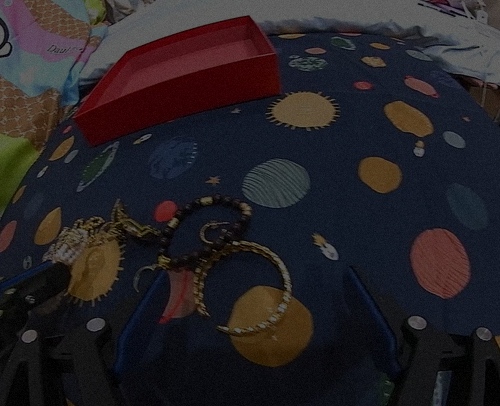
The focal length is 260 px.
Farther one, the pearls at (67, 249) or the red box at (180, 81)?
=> the red box
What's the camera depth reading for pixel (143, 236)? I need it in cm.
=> ~17.1 cm
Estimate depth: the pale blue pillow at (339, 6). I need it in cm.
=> ~42.6 cm
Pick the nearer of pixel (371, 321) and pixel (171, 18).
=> pixel (371, 321)
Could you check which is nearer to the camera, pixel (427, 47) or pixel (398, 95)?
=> pixel (398, 95)
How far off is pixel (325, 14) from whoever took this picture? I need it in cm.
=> ~37.8 cm
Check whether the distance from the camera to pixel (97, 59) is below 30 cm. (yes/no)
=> no
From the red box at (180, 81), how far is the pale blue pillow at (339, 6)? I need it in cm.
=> ~45.4 cm
